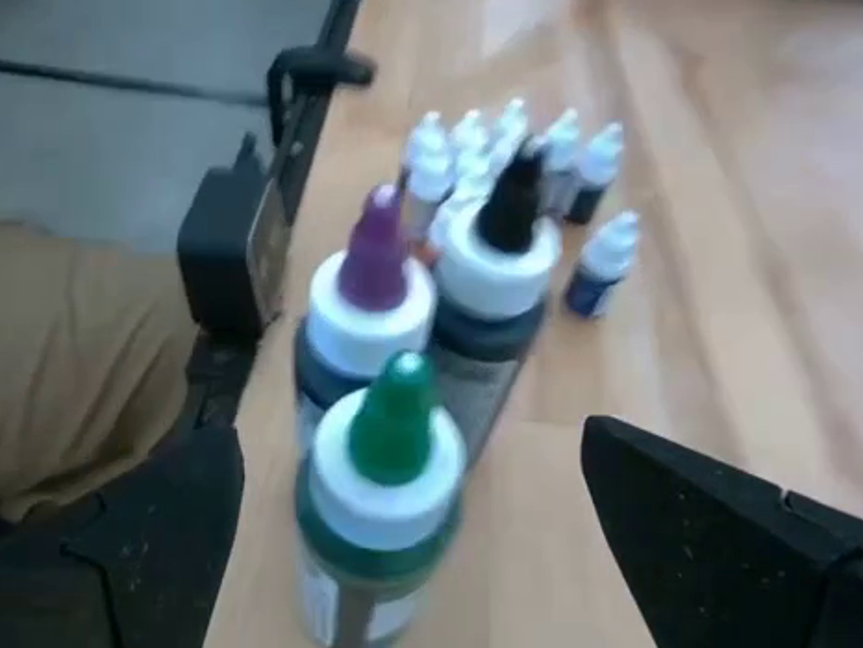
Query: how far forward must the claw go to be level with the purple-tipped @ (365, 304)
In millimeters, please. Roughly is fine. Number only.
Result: 21
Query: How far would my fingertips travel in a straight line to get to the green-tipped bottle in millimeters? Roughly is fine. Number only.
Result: 12
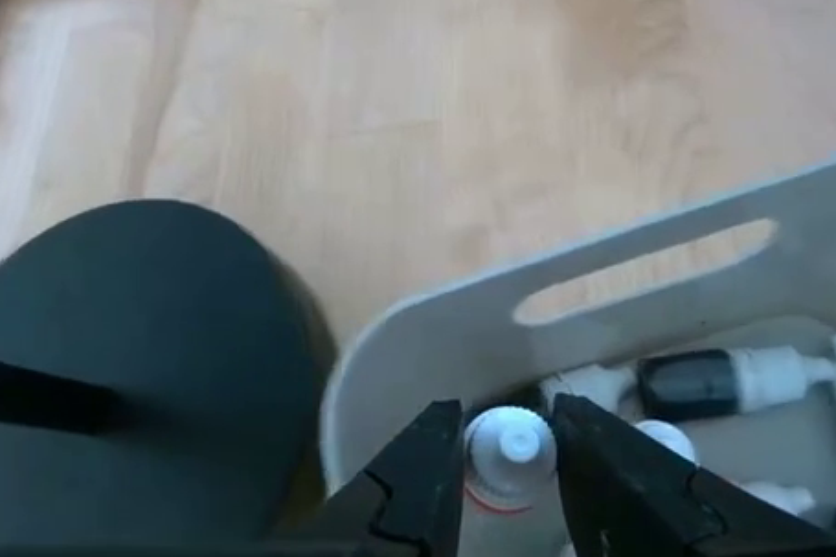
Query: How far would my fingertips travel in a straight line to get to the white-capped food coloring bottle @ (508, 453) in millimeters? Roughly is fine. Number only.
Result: 13
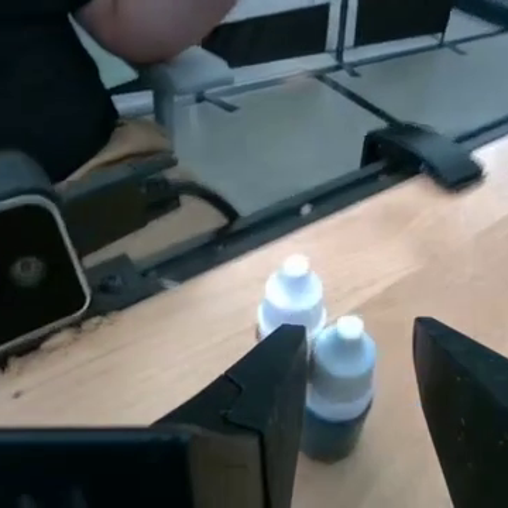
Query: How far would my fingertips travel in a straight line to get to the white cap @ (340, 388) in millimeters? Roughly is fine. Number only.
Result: 15
